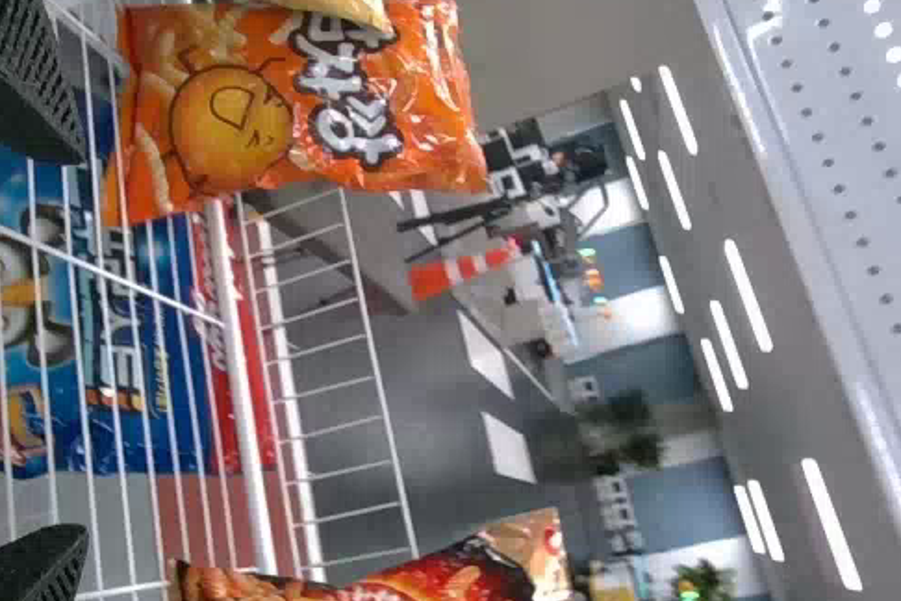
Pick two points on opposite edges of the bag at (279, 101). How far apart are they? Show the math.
Real size ≈ 22.1 cm
Edges: (121, 116), (468, 85)
Size in pixels = √((468 - 121)² + (116 - 85)²) = 348 px
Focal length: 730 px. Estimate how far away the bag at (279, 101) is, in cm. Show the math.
Depth = focal length · real size / size in pixels = 730 · 22.1 / 348 = 46.4 cm
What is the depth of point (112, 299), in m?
0.47
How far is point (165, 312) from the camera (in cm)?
48.2
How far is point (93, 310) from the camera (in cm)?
47.0
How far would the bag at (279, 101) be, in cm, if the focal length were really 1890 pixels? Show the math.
Depth = focal length · real size / size in pixels = 1890 · 22.1 / 348 = 120.0 cm
